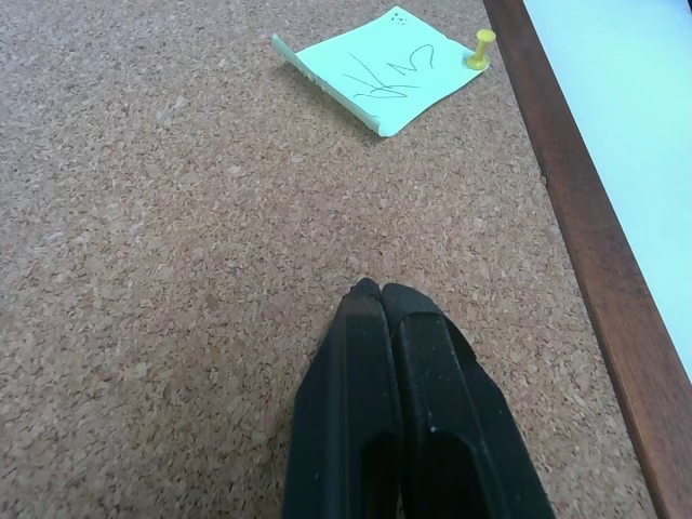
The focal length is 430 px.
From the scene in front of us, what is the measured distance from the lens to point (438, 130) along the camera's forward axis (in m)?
0.14

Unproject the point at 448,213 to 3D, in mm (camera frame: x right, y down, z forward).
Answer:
(30, -14, 125)

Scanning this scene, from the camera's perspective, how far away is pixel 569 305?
11.2 centimetres

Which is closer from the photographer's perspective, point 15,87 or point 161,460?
point 161,460

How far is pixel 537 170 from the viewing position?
138 millimetres

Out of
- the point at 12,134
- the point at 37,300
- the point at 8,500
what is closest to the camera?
the point at 8,500

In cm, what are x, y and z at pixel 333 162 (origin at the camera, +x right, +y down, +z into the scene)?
(-0.4, -3.0, 13.1)

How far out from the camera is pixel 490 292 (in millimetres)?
112

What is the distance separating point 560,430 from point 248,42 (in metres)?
0.16

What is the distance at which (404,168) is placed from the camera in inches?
5.23

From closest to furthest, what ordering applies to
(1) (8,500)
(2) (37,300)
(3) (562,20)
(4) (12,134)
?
(1) (8,500) < (2) (37,300) < (4) (12,134) < (3) (562,20)

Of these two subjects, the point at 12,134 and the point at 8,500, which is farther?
the point at 12,134

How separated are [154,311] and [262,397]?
33 mm

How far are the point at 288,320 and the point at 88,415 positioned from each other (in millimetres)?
46

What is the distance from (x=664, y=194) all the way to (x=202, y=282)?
0.16 m

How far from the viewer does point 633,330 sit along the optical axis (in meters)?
0.11

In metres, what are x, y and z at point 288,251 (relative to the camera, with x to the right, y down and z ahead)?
(-0.016, -0.002, 0.112)

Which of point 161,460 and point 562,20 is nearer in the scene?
point 161,460

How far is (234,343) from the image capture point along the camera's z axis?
0.318 ft

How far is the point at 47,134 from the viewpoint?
0.409 ft

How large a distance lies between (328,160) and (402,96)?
4.3 cm

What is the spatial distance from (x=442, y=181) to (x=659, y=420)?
8.2 cm

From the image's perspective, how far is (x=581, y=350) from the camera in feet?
0.34
